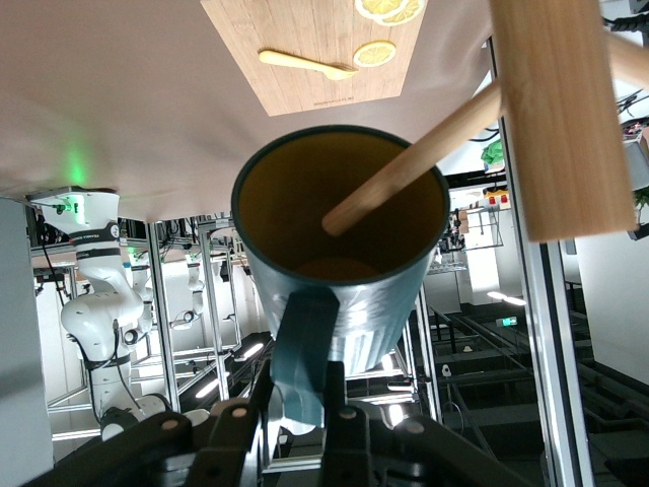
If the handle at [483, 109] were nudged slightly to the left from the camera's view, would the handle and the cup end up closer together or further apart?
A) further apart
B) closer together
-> B
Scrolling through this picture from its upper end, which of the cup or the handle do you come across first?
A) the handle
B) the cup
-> A
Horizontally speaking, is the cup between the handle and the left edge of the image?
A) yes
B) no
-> A
